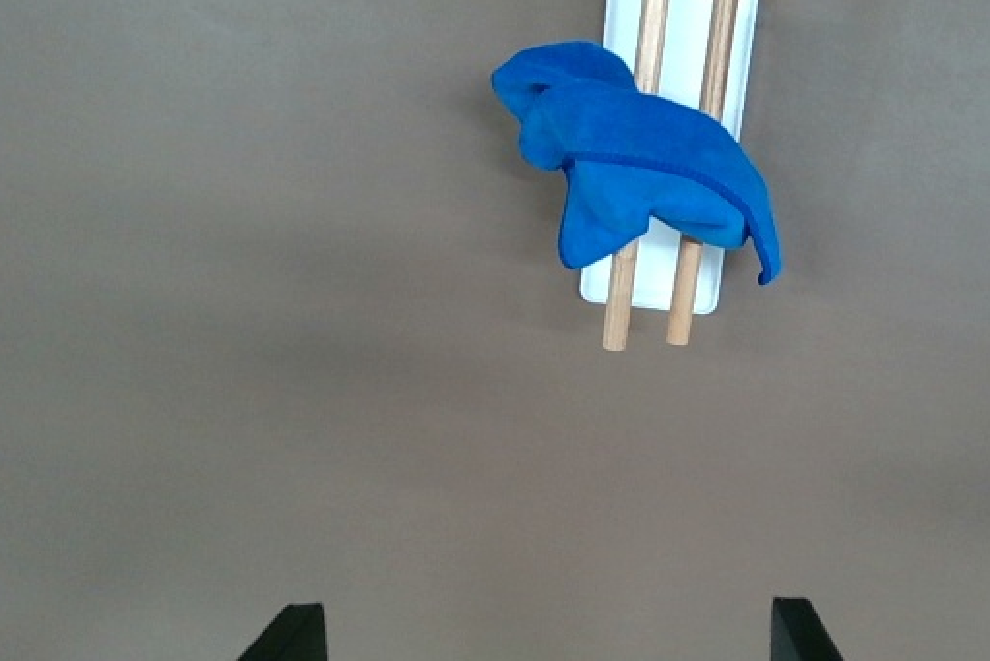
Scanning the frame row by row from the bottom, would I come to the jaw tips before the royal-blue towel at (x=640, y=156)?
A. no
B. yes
B.
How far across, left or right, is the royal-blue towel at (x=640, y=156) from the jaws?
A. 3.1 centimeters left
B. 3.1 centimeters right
B.
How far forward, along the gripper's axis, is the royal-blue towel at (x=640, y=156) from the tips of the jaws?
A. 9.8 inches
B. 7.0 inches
A.
